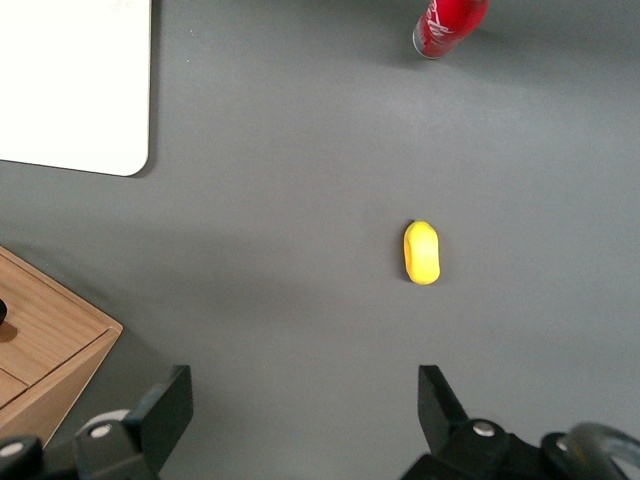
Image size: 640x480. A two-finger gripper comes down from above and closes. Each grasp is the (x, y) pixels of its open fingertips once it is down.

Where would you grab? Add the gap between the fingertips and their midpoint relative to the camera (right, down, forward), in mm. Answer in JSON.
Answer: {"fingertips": [[396, 252], [441, 249]], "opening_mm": 60, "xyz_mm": [128, 14, 521]}

